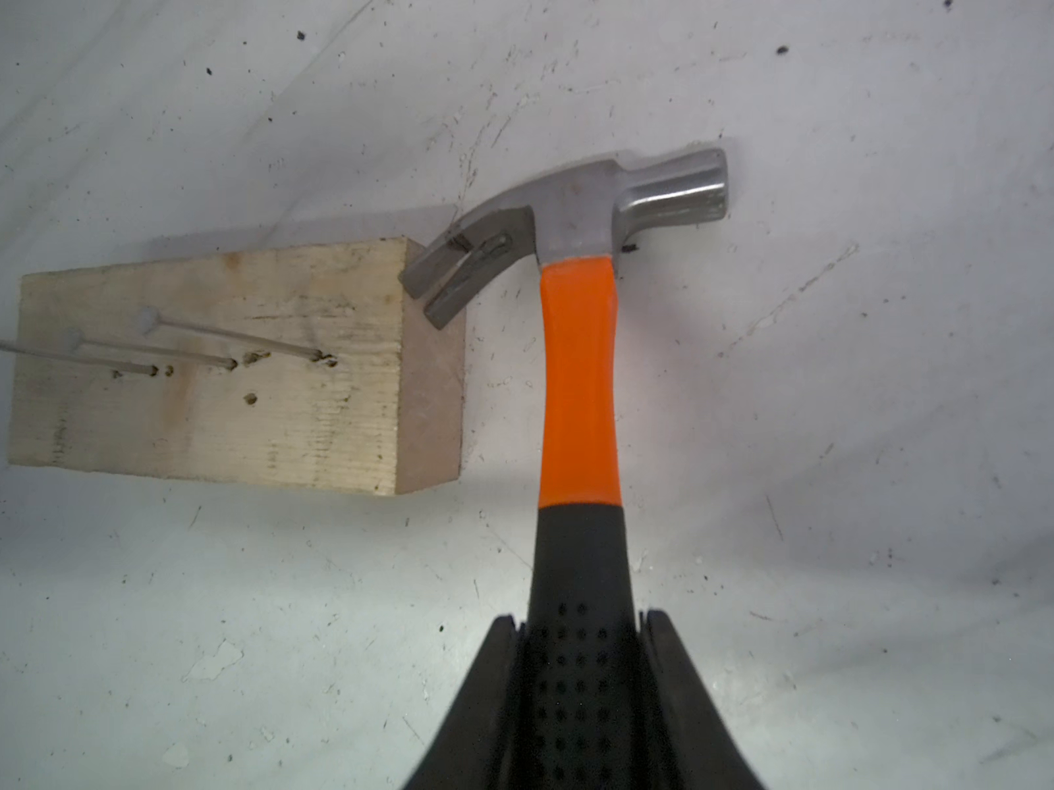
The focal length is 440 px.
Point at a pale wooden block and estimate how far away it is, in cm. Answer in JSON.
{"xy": [226, 422], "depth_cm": 16.3}
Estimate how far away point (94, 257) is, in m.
0.249
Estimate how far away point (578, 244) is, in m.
0.136
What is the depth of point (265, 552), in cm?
20.4
